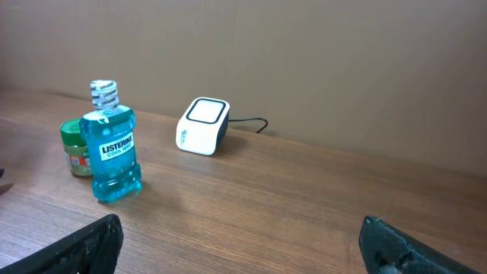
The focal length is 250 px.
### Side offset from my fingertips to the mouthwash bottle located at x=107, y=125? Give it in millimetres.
178 to the left

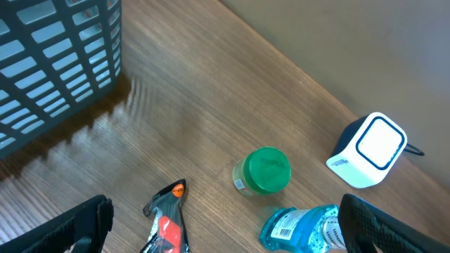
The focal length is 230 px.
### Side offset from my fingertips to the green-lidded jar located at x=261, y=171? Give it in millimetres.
52 to the right

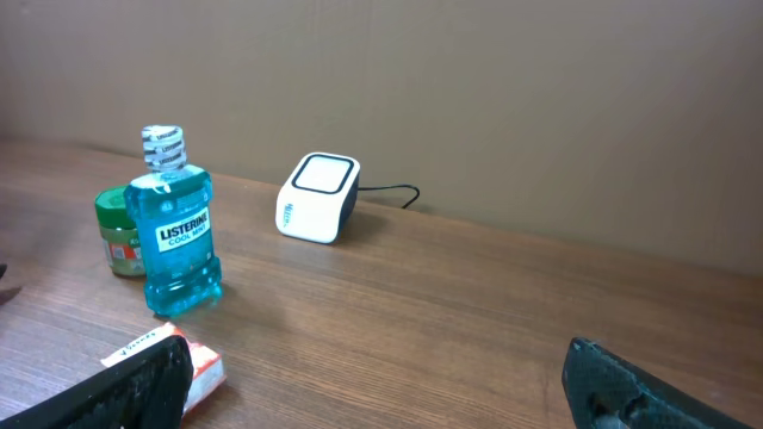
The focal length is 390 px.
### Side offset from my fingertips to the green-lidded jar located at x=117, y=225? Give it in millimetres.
263 to the left

